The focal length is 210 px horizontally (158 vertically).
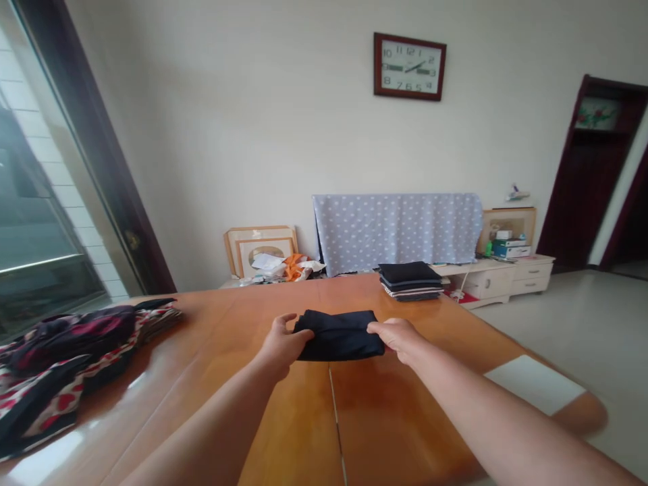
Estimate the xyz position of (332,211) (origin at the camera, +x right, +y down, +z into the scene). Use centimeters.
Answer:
(7.1, -27.7, 143.4)

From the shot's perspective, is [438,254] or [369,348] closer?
[369,348]

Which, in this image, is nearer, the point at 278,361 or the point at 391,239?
the point at 278,361

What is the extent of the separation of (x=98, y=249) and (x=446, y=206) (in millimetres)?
2343

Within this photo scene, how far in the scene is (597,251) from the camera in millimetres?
2203

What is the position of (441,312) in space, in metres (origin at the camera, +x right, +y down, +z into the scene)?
(0.356, 0.280, 0.592)

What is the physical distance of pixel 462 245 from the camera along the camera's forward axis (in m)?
1.670

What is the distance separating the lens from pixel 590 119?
168.7cm

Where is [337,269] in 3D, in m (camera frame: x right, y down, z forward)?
(0.108, 0.254, 1.561)

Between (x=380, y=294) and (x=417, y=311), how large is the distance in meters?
0.179

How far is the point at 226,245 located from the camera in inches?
69.13

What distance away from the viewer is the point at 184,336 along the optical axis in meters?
0.660

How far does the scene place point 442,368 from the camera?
256mm

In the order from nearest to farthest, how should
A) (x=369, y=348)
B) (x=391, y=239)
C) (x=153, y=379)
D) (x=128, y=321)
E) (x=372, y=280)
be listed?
(x=369, y=348)
(x=153, y=379)
(x=128, y=321)
(x=372, y=280)
(x=391, y=239)

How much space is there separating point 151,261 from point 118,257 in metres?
0.169

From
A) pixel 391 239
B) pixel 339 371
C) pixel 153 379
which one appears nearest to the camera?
pixel 339 371

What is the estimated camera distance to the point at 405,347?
0.315 metres

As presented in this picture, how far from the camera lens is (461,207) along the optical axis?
1554 mm

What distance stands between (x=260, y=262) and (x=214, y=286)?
0.437 meters

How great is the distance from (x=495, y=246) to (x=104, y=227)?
2879 millimetres

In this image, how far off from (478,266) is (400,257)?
0.695m

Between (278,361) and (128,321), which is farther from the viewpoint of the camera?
(128,321)

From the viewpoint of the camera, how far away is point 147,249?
4.971 feet
